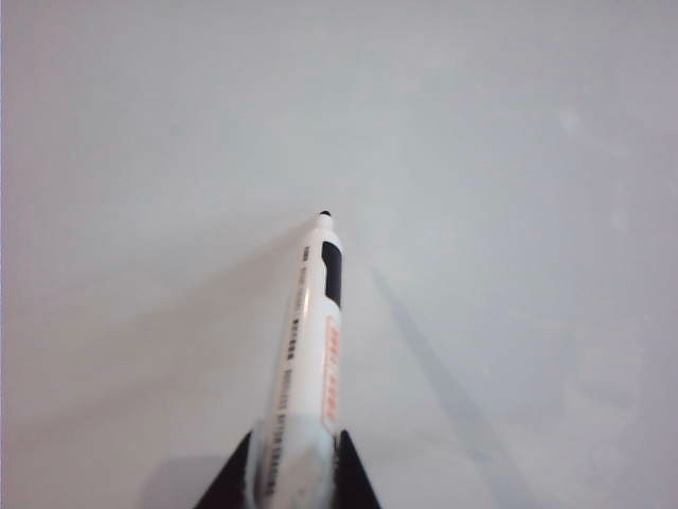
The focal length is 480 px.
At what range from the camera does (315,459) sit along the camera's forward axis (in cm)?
8.7

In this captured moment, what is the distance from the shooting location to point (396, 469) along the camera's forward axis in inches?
8.16

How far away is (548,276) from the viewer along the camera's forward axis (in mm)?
186
